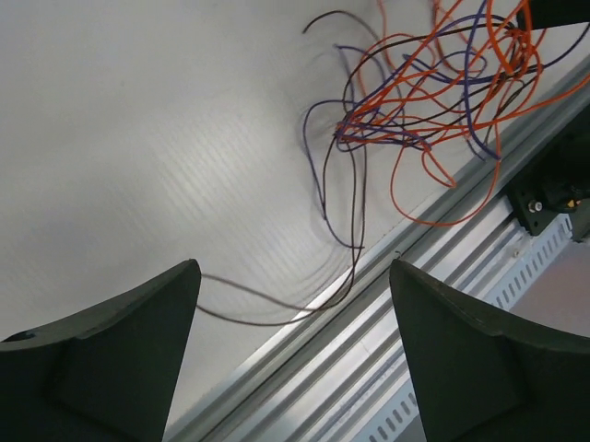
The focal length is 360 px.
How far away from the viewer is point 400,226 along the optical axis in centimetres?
32.7

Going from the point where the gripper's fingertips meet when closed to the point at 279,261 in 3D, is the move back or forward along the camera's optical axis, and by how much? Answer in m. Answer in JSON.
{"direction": "forward", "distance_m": 0.135}

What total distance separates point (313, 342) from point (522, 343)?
25.1cm

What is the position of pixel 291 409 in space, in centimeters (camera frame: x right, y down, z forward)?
(0.6, 14.9, 29.6)

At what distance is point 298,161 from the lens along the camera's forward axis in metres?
0.28

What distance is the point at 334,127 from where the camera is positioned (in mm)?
294

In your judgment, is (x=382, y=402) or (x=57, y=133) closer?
(x=57, y=133)

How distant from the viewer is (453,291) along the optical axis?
0.346ft

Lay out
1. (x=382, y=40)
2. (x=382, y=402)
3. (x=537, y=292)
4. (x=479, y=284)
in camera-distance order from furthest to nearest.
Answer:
(x=537, y=292) > (x=479, y=284) > (x=382, y=402) > (x=382, y=40)

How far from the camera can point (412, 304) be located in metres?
0.12

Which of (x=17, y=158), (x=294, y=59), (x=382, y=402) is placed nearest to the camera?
(x=17, y=158)

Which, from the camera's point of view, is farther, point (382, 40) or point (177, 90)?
point (382, 40)

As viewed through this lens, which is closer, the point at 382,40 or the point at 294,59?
the point at 294,59

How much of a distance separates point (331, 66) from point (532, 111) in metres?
0.26

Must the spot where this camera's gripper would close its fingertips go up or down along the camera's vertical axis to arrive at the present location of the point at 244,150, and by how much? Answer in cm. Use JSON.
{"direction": "up", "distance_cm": 7.6}

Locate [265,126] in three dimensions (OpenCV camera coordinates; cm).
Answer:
(-1.4, -7.8, 27.3)

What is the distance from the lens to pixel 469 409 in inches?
3.19

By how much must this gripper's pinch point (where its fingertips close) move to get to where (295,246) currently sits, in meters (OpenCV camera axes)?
(0.010, -0.004, 0.139)

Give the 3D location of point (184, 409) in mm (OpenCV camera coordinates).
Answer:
(-73, 133, 266)

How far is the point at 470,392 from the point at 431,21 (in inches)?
13.64

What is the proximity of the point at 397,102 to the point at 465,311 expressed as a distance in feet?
0.88

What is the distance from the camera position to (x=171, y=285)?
12.0 centimetres

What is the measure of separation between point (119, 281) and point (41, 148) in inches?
3.76

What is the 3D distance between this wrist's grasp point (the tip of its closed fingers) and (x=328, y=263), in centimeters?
15.6

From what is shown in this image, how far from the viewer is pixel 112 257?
0.24 meters

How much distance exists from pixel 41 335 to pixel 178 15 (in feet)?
0.79

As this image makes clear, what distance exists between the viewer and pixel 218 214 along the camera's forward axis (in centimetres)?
26.5
